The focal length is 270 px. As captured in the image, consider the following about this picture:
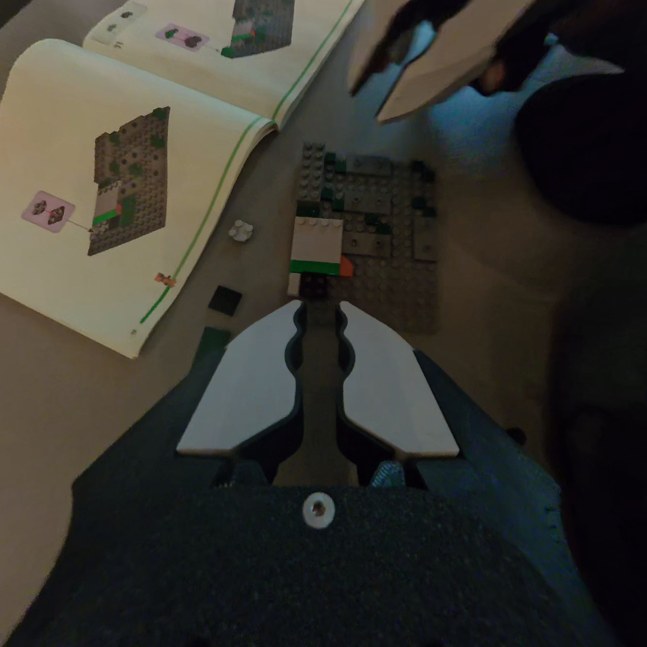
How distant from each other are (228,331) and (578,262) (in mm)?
244

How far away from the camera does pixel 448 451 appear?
6.3 cm

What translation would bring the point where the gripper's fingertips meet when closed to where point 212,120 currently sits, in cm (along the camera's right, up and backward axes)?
(-7.4, 12.9, -4.1)

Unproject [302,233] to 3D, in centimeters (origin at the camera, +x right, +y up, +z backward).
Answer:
(-1.4, 6.1, -18.3)

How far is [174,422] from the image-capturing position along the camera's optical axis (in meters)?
0.068

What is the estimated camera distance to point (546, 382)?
0.557 feet

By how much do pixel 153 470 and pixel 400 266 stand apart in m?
0.169

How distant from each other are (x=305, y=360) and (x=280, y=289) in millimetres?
50

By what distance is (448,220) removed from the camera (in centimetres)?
19.6

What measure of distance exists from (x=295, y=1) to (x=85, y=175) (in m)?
0.238

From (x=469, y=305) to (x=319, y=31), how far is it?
0.266 m

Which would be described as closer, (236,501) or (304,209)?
(236,501)

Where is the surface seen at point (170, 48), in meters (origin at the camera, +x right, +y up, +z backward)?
(-0.125, 0.223, -0.220)

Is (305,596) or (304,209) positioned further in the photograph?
(304,209)

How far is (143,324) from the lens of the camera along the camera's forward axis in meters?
0.167

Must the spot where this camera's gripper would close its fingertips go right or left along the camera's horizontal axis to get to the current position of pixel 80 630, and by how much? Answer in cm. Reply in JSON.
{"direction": "left", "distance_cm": 3.1}

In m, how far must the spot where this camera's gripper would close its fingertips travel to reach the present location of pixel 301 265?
0.046

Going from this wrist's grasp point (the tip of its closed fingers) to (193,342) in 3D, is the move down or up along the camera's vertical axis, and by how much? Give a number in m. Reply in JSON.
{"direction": "down", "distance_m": 0.021}

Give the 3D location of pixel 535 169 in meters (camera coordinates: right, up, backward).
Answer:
(0.159, 0.115, -0.203)

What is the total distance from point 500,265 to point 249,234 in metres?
0.175

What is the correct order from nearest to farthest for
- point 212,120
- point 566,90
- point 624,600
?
1. point 624,600
2. point 212,120
3. point 566,90

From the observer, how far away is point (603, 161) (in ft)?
0.626

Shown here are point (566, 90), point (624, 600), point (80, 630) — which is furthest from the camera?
point (566, 90)

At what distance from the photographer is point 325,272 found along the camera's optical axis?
6.91 inches

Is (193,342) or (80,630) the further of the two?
(193,342)

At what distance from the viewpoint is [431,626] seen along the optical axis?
0.123ft

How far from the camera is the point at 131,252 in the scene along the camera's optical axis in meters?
0.179
